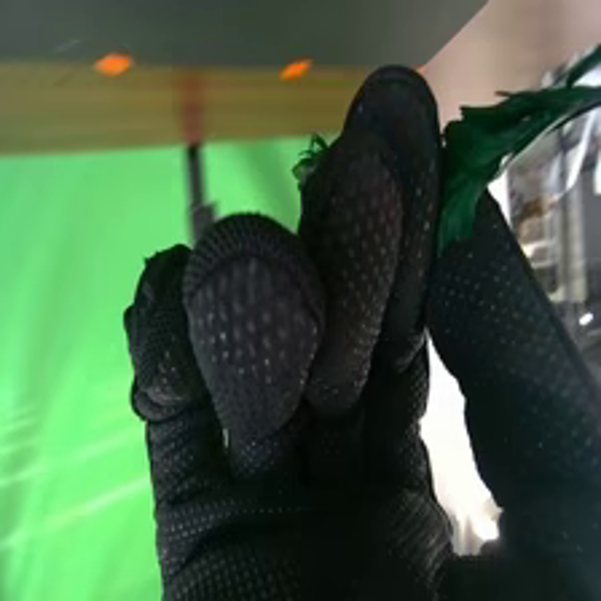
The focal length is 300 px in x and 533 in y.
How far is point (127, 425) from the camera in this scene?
105.4 centimetres

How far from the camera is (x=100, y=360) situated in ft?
3.356

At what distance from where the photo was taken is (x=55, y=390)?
3.181ft

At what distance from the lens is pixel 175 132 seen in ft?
1.143

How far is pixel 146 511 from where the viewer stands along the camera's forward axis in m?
1.078

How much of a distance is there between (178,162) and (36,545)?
839 mm

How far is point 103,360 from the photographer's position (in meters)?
1.027

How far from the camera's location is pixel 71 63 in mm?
226

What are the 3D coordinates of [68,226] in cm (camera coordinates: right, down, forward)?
(-78.1, -13.5, 99.7)

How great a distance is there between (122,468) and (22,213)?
558 mm

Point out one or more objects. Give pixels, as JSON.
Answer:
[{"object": "dark-green leaves", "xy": [486, 146]}]

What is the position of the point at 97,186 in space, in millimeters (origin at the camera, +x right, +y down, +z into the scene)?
(-707, -217, 1034)

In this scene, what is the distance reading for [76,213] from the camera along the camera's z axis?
3.305 feet

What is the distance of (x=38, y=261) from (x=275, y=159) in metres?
0.854

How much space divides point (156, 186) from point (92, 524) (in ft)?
2.252
